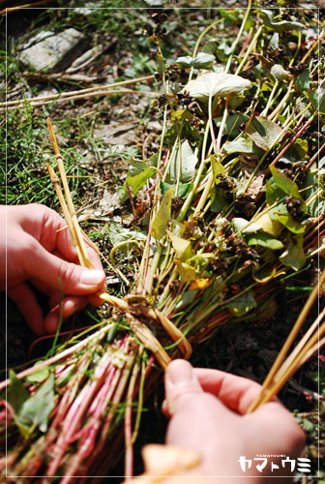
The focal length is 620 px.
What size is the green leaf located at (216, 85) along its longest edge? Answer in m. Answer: 0.070
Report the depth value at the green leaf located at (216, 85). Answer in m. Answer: 0.628
